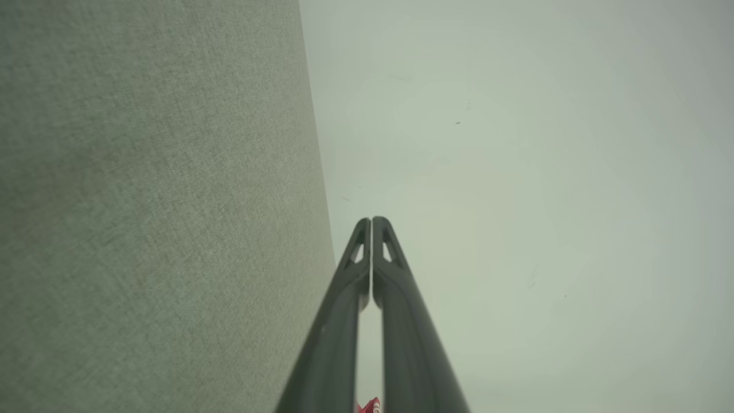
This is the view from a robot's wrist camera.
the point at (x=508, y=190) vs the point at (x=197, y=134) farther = the point at (x=508, y=190)
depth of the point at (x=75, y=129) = 11.9 cm
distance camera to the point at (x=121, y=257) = 14.2 cm
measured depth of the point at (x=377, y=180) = 58.3 cm
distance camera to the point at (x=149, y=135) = 15.8 cm
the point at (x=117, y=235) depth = 14.0 cm
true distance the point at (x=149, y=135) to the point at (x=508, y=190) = 56.5 cm
